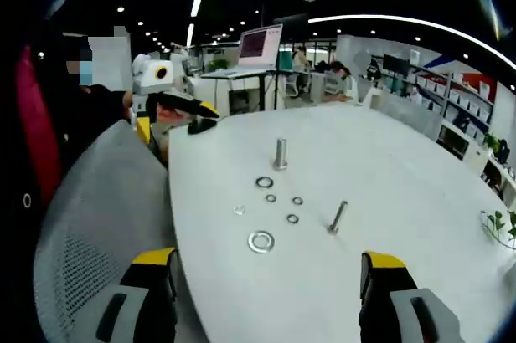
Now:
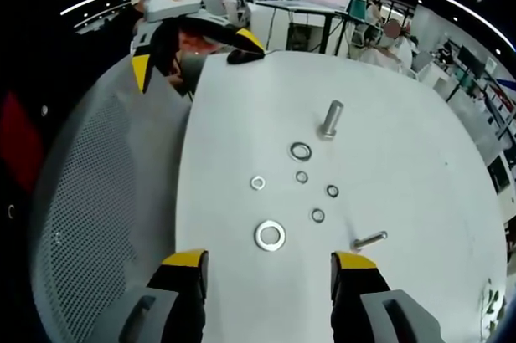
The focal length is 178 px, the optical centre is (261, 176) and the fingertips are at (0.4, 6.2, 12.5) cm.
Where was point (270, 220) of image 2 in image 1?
[257, 231]
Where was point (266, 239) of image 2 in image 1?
[259, 244]
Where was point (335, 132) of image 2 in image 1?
[287, 163]
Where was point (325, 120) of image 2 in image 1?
[276, 156]
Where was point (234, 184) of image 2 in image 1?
[221, 214]
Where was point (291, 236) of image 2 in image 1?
[278, 238]
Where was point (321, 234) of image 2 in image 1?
[300, 230]
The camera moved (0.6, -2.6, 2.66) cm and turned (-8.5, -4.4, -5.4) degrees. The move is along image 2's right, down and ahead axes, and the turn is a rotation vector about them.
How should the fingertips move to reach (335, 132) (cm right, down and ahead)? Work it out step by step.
In image 1: (287, 163)
Lens distortion: too large to triangulate
Depth ≈ 26.6 cm
Right of the camera ≈ 12.0 cm
Down from the camera ≈ -7.1 cm
From the fingertips = (right, down, depth) - fingertips = (12.0, -7.1, 26.6) - (0.4, 6.2, 12.5) = (11.6, -13.3, 14.1) cm
Between the fingers? no
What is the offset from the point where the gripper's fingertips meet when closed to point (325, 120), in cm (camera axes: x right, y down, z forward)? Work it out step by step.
In image 1: (276, 156)
Lens distortion: too large to triangulate
Depth ≈ 25.2 cm
Right of the camera ≈ 9.8 cm
Down from the camera ≈ -8.5 cm
From the fingertips = (right, down, depth) - fingertips = (9.8, -8.5, 25.2) - (0.4, 6.2, 12.5) = (9.4, -14.7, 12.7) cm
Between the fingers? no
